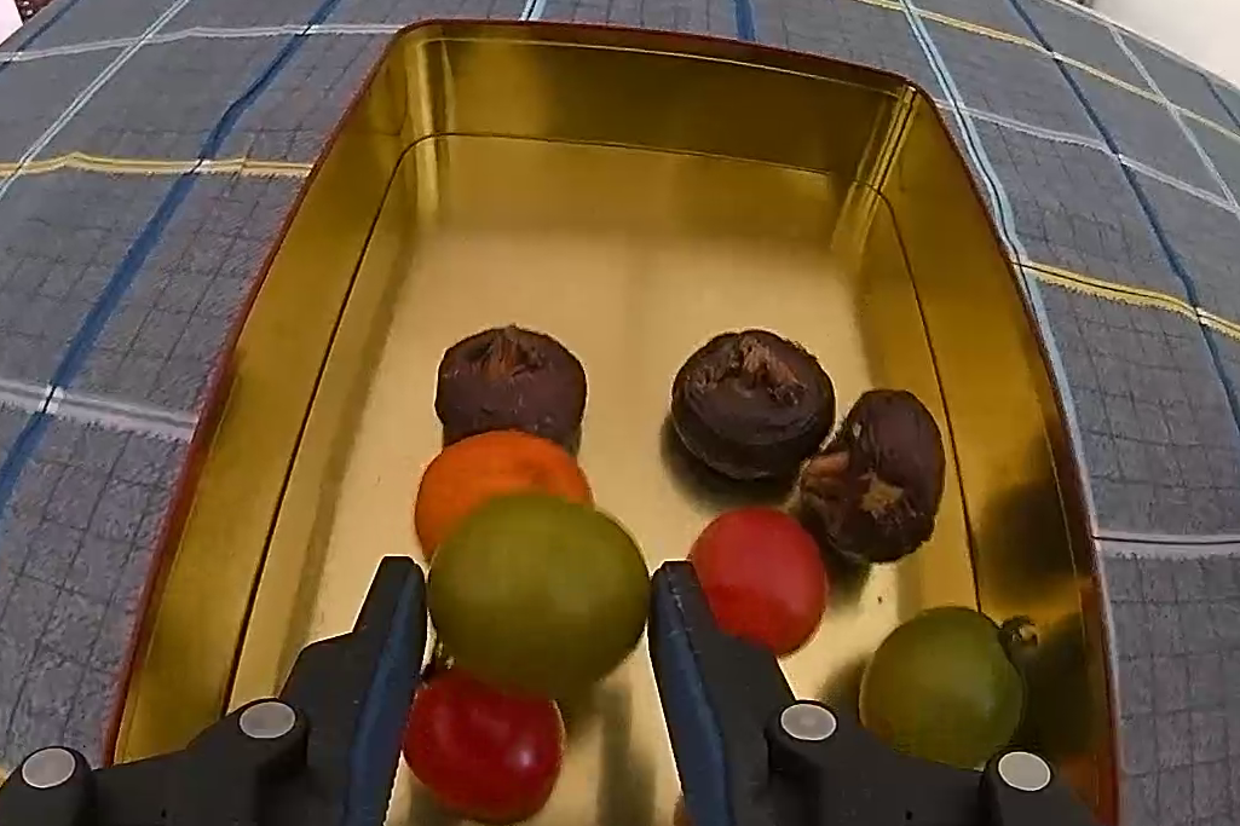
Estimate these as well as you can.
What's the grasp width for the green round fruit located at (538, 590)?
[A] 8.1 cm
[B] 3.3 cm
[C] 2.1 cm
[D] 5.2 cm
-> [B]
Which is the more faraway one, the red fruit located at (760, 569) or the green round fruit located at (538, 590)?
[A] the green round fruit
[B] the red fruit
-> [B]
